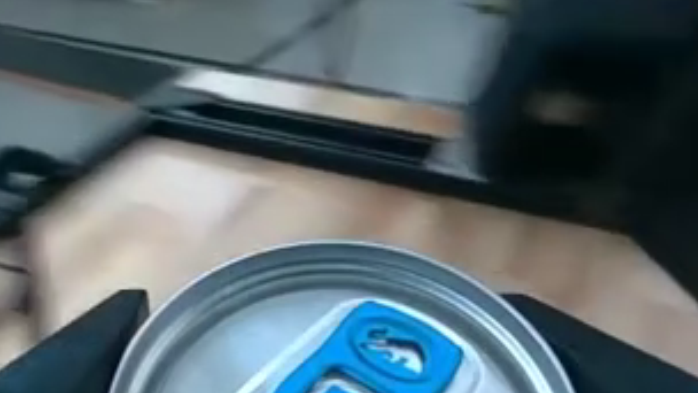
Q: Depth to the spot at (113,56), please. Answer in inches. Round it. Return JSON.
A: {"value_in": 129}
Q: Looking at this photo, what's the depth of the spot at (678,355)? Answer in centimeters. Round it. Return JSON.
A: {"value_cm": 48}
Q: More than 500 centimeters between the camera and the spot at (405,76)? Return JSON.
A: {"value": false}
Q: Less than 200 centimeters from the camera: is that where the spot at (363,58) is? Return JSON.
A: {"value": false}
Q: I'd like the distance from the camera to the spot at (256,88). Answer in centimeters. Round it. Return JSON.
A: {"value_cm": 81}
